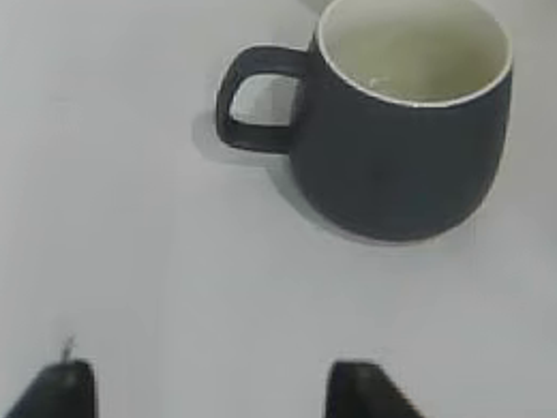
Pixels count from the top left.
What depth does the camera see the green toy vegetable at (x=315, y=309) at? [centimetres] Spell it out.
Can't see any green toy vegetable
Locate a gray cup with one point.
(x=395, y=103)
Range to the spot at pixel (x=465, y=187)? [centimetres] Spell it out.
Forty-four centimetres
